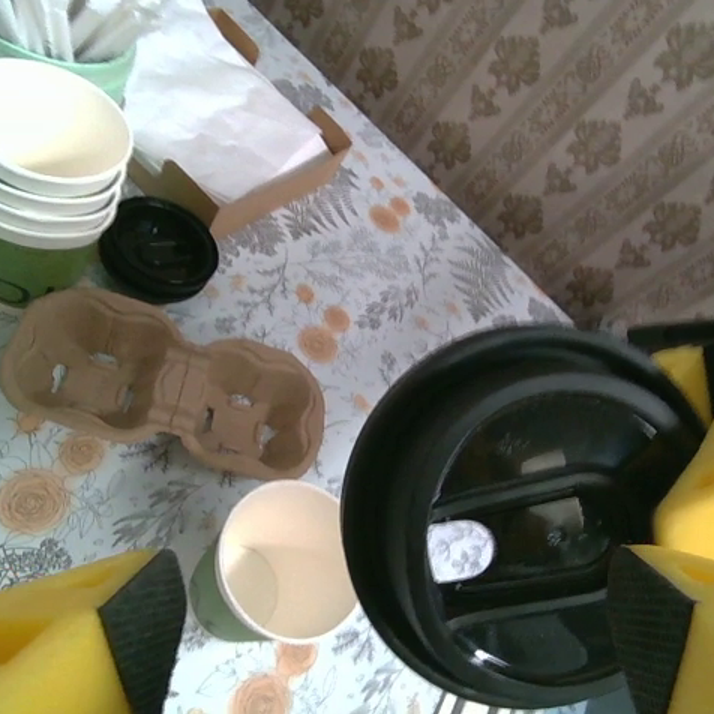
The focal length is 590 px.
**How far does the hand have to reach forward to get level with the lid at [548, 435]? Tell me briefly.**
It's 3.4 cm.

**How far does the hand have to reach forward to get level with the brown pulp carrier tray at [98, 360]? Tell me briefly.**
It's 31.0 cm.

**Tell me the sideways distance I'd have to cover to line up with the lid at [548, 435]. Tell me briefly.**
3.2 cm right.

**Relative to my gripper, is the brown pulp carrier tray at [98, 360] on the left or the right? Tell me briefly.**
Pretty sure it's left.

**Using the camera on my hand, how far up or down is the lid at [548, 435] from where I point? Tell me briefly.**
That's 0.4 cm up, gripper frame.

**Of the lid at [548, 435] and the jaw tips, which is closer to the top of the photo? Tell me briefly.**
The lid at [548, 435] is closer to the top edge than the jaw tips.

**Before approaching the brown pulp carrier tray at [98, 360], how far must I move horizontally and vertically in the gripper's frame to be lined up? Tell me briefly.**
It's 21.1 cm left and 11.3 cm down.

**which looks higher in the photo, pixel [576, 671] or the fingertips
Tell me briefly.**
The fingertips are higher in the photo.

